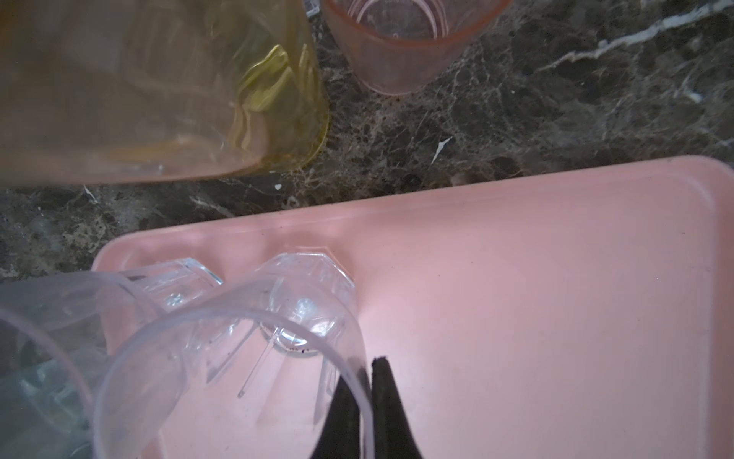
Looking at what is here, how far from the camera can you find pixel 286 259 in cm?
16.1

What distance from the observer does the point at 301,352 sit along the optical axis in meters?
0.167

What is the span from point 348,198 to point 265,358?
0.111 m

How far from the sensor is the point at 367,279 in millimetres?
162

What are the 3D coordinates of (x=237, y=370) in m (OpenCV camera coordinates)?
(-0.085, 0.088, 0.169)

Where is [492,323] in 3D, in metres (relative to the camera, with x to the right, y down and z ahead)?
(0.079, 0.056, 0.162)

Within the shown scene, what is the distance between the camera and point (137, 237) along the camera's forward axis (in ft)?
0.524

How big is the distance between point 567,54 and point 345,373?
7.59 inches

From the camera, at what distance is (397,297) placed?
0.163 metres

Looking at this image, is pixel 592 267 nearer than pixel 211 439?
Yes

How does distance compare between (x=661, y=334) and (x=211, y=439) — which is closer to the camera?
(x=661, y=334)

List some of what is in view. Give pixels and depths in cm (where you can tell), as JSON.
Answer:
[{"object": "clear glass", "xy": [222, 349]}, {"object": "tray", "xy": [536, 318], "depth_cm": 16.0}, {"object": "neighbour glass", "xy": [170, 282]}]

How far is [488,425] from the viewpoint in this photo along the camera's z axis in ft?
0.557

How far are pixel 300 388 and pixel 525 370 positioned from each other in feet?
0.478

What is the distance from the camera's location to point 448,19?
0.146 meters

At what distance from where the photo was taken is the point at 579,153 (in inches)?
5.98

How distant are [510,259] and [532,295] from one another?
0.026 meters
